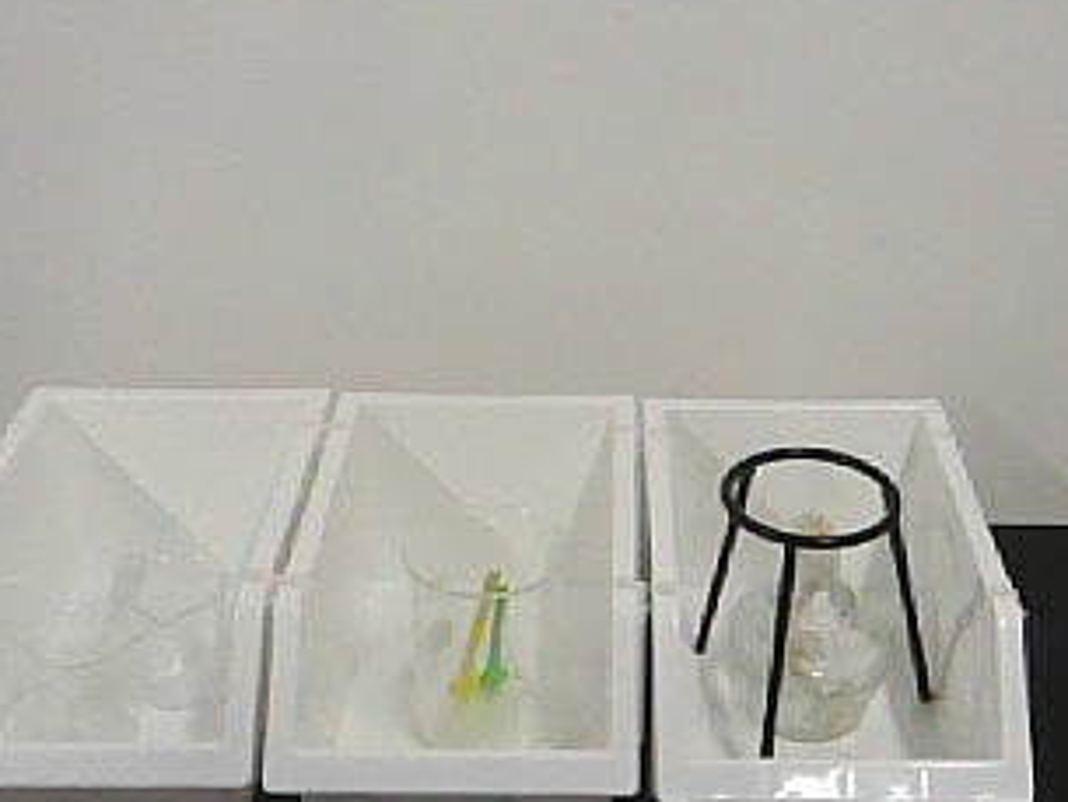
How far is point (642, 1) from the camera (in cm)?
86.9
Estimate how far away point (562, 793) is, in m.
0.716
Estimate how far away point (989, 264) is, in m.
0.918
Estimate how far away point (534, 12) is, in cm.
87.4
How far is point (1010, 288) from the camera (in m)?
0.923
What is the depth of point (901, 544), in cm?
90.4
